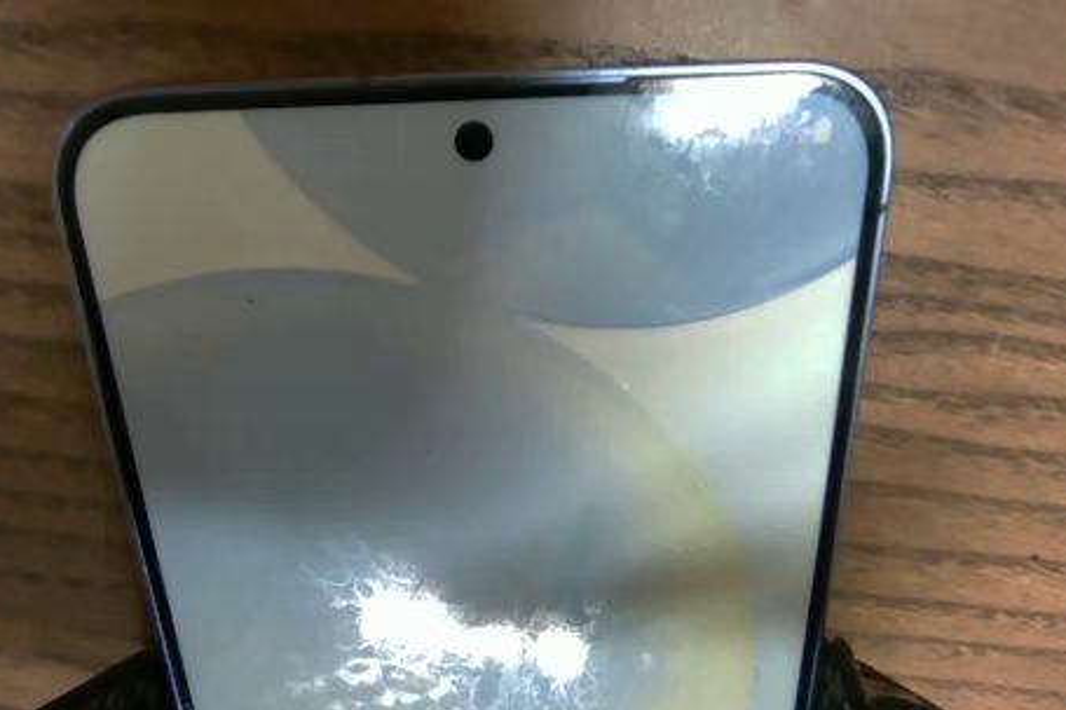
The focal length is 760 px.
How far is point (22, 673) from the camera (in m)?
0.095
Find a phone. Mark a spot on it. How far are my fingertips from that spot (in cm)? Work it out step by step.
Where the fingertips would meet: pixel (496, 692), depth ≈ 9.5 cm
Phone: pixel (479, 296), depth ≈ 7.7 cm
Forward = object depth - fingertip depth = 7.7 - 9.5 = -1.8 cm
Right of the fingertips ≈ -0.2 cm
Down from the fingertips ≈ -4.6 cm
Total distance = √(forward² + right² + down²) = √((-1.8)² + (-0.2)² + (-4.6)²) = 4.9 cm
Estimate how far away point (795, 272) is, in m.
0.078
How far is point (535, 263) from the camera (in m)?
0.076
